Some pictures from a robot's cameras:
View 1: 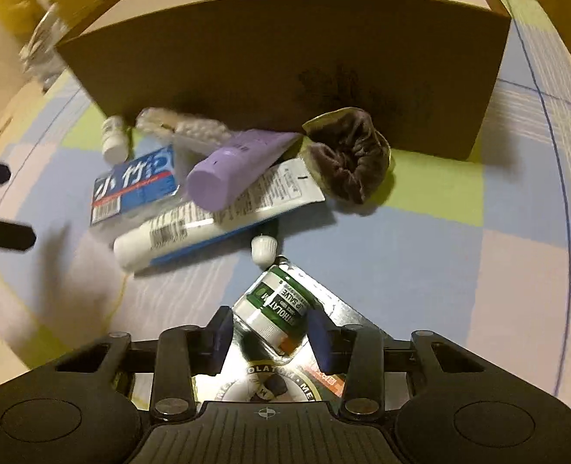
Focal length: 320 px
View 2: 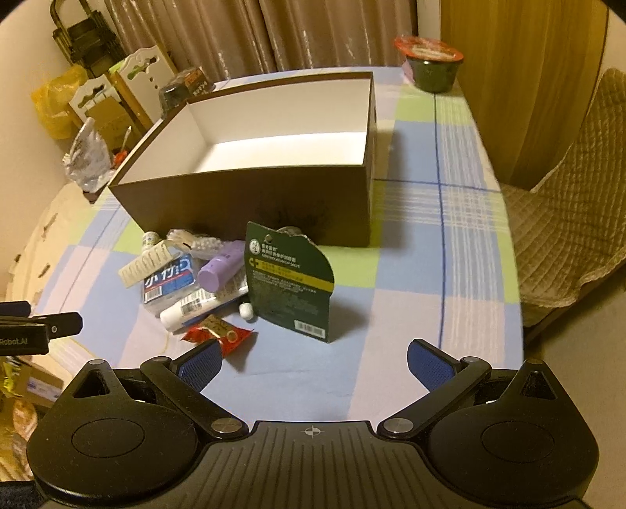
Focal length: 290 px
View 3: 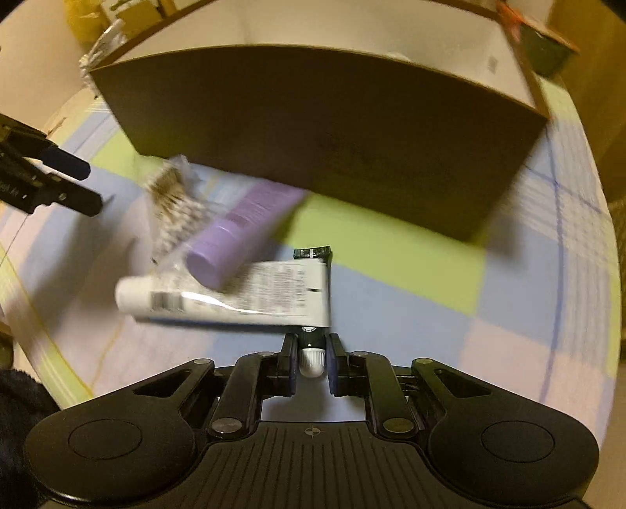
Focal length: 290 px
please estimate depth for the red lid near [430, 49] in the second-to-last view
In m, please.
About 0.444 m
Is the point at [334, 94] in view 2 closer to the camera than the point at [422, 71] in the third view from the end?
No
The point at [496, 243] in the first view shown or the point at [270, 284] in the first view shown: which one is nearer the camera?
The point at [270, 284] in the first view shown
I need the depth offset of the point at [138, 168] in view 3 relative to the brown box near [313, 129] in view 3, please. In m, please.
About 0.098 m
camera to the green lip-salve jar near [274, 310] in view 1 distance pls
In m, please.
About 0.141 m
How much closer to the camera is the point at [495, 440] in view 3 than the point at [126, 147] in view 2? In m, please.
1.075 m
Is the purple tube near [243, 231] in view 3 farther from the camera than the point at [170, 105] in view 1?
No
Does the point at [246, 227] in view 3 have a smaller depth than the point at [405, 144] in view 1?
Yes
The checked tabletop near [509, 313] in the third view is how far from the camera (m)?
About 0.175 m
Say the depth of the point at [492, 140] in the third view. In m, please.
About 0.115 m
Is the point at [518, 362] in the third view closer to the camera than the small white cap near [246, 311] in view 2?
Yes
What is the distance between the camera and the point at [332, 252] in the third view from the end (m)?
About 0.195 m
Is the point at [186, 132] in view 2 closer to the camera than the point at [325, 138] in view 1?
No
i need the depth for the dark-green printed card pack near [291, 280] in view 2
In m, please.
About 0.252 m
